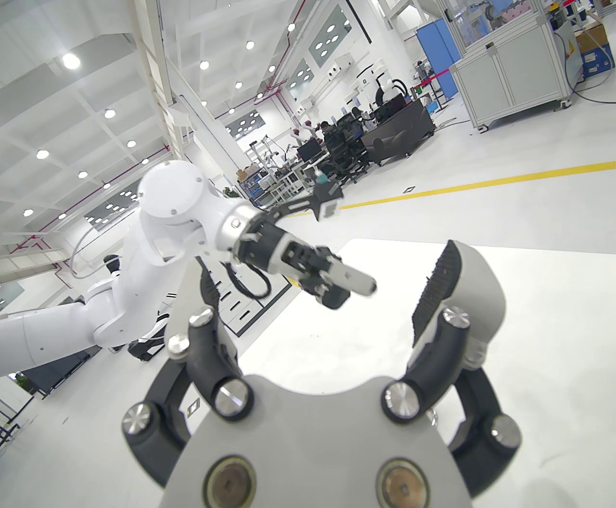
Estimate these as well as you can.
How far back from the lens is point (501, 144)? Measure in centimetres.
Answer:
217.5 cm.
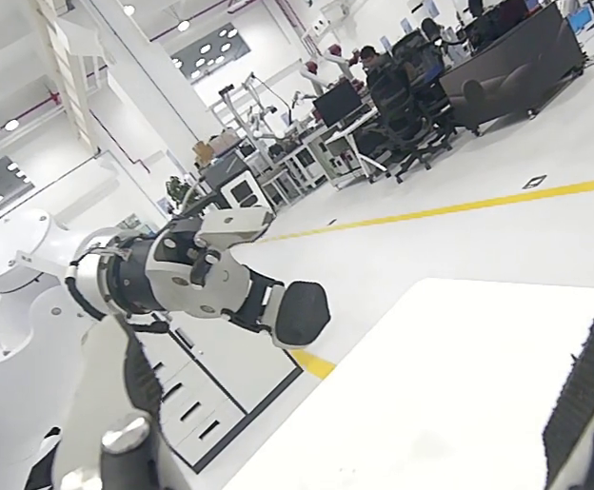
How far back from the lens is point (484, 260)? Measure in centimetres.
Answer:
223.0 cm.
